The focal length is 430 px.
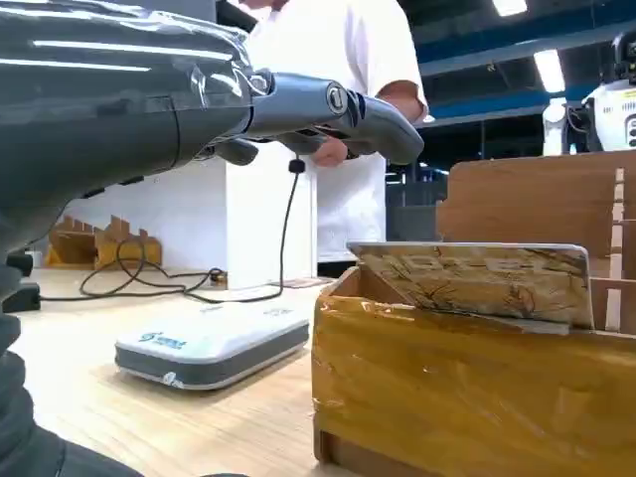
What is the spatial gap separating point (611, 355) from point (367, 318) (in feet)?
0.23

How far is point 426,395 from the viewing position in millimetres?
143

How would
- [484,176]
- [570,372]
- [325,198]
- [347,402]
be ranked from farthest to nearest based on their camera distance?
[325,198] > [484,176] > [347,402] > [570,372]

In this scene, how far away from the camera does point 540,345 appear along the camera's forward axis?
123 mm

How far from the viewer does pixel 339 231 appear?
2.962 feet

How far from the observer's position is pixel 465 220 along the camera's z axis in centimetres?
28.4

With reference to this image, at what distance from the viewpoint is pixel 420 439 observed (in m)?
0.15

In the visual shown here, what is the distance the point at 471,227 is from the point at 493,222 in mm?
14

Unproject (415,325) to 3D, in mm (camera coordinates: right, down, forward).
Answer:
(32, 29, 144)

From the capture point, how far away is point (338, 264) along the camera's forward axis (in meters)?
0.89

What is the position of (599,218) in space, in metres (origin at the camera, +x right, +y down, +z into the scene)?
(0.156, -0.011, 0.243)

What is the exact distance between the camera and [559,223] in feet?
0.83

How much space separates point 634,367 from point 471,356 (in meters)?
0.04

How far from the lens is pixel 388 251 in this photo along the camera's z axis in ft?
0.37

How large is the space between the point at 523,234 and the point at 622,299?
0.437ft

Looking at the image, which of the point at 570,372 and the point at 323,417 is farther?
the point at 323,417

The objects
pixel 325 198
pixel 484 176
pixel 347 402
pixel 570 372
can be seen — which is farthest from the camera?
pixel 325 198

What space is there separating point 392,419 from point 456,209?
0.17 metres

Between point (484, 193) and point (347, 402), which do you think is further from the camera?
point (484, 193)

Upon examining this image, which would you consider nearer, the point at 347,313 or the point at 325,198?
the point at 347,313

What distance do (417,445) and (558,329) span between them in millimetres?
61

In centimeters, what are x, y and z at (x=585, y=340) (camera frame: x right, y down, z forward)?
(7.2, 2.7, 11.8)

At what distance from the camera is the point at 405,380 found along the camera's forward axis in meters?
0.15
